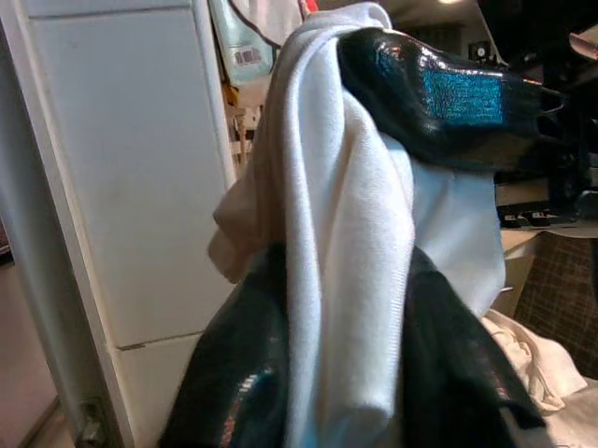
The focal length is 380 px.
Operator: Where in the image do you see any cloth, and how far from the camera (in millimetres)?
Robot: (347,232), 65mm
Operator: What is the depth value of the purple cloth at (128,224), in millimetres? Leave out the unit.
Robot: not in the image
